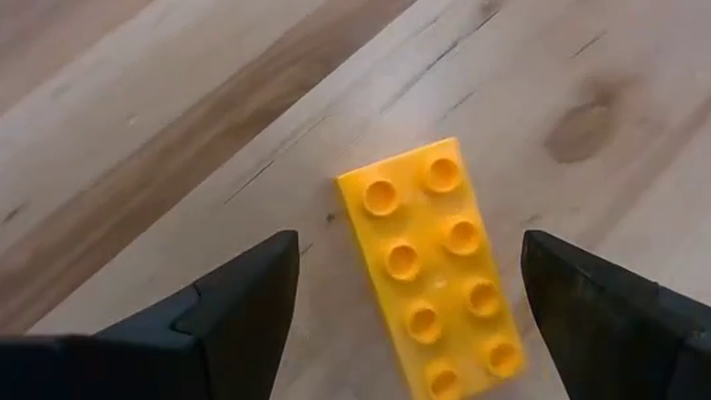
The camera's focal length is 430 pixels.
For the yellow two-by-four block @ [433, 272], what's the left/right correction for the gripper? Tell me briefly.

0.4 centimeters right, more or less.

